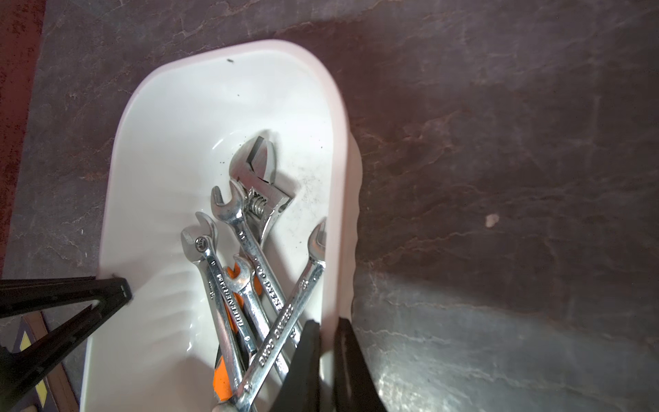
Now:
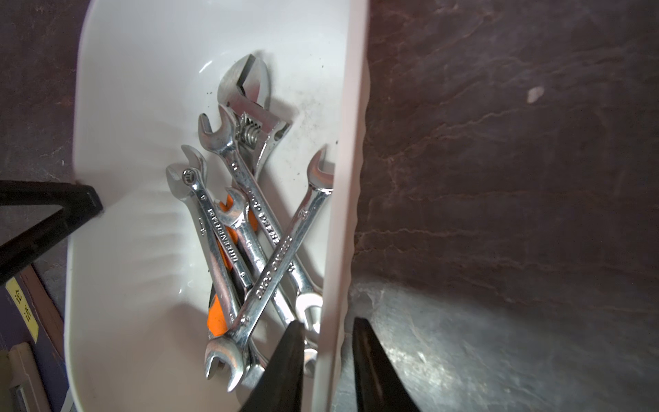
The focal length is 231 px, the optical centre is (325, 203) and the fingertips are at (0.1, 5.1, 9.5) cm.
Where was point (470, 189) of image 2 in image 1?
[441, 300]
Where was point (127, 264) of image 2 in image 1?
[141, 328]
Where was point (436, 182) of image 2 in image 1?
[411, 289]
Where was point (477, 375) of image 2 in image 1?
out of view
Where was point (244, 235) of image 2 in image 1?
[250, 301]
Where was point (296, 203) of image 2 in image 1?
[298, 271]
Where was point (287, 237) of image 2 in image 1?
[289, 306]
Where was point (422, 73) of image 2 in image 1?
[395, 190]
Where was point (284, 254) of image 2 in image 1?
[286, 323]
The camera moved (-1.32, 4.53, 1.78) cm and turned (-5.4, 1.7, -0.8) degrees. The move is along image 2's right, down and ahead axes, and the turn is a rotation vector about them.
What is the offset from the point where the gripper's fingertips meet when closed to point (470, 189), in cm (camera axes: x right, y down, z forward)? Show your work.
In image 1: (441, 300)
Lens distortion: small, but non-square pixels can throw off triangulation
Depth ~ 11.7 cm
Right of the camera = (x - centre x) * depth / focal length = (470 - 325) * 11.7 / 231 = 7.3 cm
Down from the camera = (y - centre y) * depth / focal length = (189 - 203) * 11.7 / 231 = -0.7 cm
Offset = (right, down, depth) - fingertips = (7.3, -0.7, 11.7) - (0.1, 5.1, 9.5) = (7.2, -5.8, 2.2) cm
If I closed now, would that point be between the fingertips? no
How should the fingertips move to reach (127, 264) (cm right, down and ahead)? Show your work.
In image 1: (141, 328)
Lens distortion: small, but non-square pixels can throw off triangulation
Depth ~ 15.7 cm
Right of the camera ~ -13.5 cm
Down from the camera ~ 3.9 cm
Offset = (right, down, depth) - fingertips = (-13.5, 3.9, 15.7) - (0.1, 5.1, 9.5) = (-13.6, -1.2, 6.2) cm
If I closed now, would that point be between the fingertips? no
